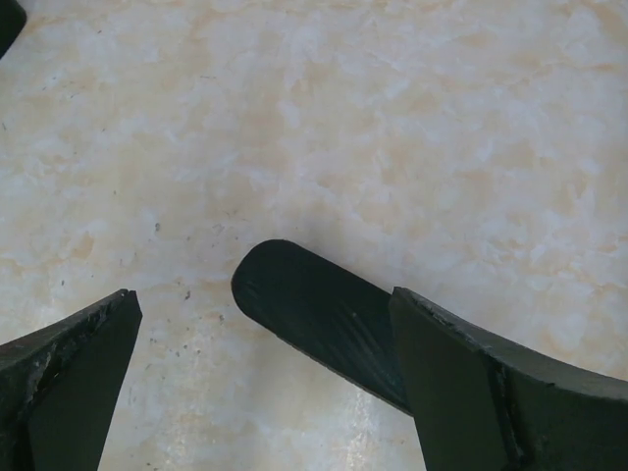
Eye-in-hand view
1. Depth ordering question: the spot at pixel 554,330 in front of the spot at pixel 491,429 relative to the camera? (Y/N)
N
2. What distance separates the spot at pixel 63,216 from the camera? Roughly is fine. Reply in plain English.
Somewhere near 31 cm.
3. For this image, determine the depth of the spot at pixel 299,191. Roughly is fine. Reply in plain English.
The camera is 32 cm from the spot at pixel 299,191.
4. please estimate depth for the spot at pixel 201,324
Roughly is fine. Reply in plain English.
Close to 30 cm.
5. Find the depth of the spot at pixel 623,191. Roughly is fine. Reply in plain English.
The spot at pixel 623,191 sits about 33 cm away.
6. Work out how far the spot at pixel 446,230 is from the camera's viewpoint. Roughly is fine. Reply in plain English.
That's 32 cm.
